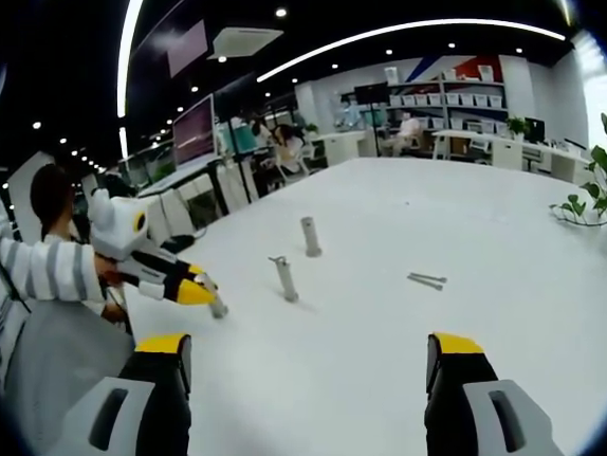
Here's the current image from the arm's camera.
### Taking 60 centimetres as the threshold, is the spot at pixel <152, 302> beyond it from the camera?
Nope

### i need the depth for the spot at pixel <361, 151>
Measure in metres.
Estimated at 3.741 metres.

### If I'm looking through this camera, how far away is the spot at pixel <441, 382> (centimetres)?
Estimated at 7.6 centimetres.

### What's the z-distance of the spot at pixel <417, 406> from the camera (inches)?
Approximately 4.9 inches.

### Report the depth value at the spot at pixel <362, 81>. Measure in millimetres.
That's 4659 millimetres.

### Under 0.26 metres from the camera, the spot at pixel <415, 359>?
Yep

